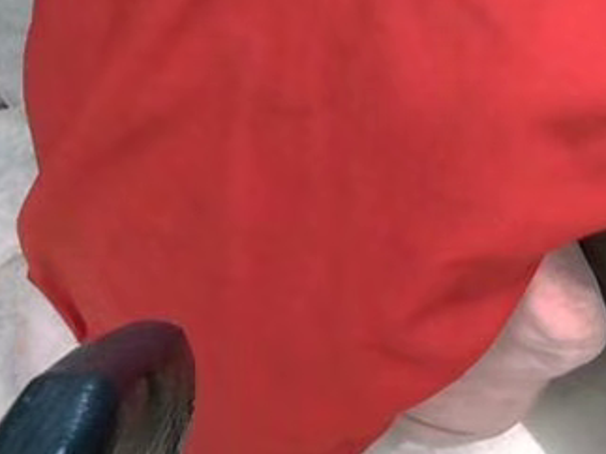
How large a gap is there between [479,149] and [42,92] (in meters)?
0.31

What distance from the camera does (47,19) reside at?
0.44 meters

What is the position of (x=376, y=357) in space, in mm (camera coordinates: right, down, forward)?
(32, 58, 327)

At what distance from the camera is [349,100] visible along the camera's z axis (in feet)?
0.94

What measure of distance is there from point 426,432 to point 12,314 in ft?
1.46

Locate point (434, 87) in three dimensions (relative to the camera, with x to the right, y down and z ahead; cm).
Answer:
(4.5, -4.8, 26.6)

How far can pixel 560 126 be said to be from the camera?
0.25 metres

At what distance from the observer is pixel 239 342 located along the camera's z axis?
1.283 ft

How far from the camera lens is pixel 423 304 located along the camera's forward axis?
296 mm

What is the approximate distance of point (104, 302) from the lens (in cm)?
51.3

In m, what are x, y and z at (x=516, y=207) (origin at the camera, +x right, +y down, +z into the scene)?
(0.074, -0.006, 0.262)

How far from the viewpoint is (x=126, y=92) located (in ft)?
1.23

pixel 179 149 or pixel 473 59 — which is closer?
pixel 473 59

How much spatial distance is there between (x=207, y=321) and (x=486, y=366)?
150 millimetres

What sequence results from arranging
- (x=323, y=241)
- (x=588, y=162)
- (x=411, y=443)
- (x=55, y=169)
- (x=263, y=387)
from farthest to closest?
(x=411, y=443)
(x=55, y=169)
(x=263, y=387)
(x=323, y=241)
(x=588, y=162)

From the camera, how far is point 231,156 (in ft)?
1.11

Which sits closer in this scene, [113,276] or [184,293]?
[184,293]

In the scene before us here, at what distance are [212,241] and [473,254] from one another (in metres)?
0.14

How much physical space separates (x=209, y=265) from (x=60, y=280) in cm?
25.9

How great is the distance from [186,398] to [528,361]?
0.30m

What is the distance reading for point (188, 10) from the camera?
326 mm

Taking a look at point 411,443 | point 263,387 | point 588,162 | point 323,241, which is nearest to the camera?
point 588,162
